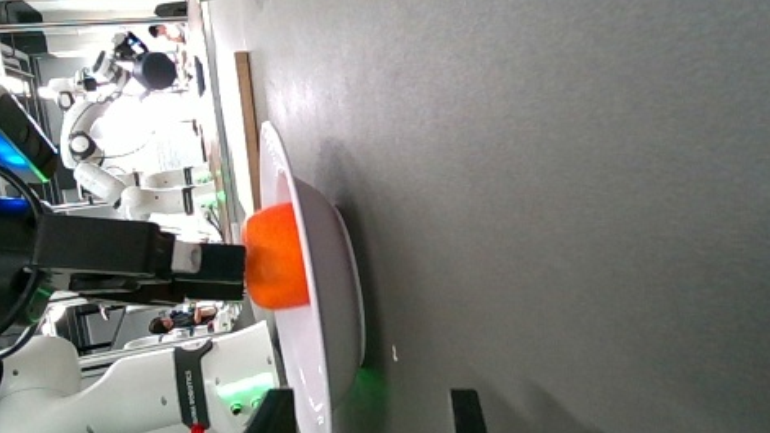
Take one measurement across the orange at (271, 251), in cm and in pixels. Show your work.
Physical size ≈ 6.2 cm
Edges: (265, 207), (280, 309)
Size in the image = √((280 − 265)² + (309 − 207)²) = 103 px
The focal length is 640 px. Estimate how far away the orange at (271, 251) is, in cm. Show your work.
Distance = focal length × physical size ÷ size in the image = 640 × 6.2 ÷ 103 = 38.5 cm
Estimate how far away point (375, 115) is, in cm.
28.8
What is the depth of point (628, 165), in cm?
12.7
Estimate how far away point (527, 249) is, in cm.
17.0
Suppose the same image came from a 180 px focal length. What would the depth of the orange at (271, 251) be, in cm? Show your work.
Distance = focal length × physical size ÷ size in the image = 180 × 6.2 ÷ 103 = 10.8 cm
